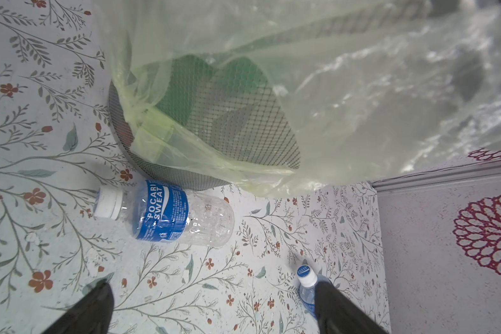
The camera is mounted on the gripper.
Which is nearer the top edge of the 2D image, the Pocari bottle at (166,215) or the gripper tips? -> the Pocari bottle at (166,215)
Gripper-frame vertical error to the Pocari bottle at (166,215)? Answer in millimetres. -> down 48 millimetres
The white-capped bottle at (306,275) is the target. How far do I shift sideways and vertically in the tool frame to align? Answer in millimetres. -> right 150 millimetres / down 228 millimetres
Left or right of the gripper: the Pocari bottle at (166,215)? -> left
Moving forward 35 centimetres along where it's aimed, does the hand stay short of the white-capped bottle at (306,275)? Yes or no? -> no
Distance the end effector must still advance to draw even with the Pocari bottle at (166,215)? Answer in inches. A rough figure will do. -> 5 inches
